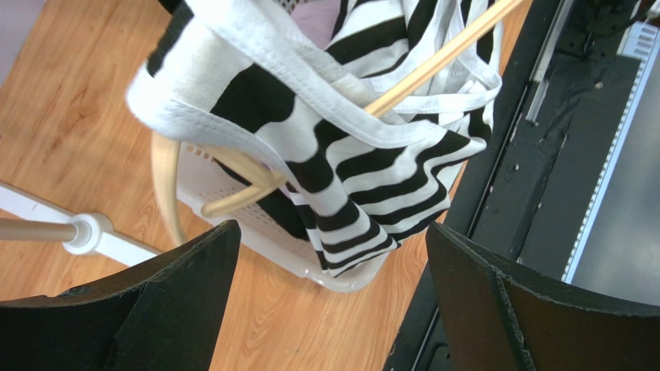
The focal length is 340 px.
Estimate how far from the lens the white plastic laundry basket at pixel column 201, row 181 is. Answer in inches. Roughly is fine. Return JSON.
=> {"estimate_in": 15}
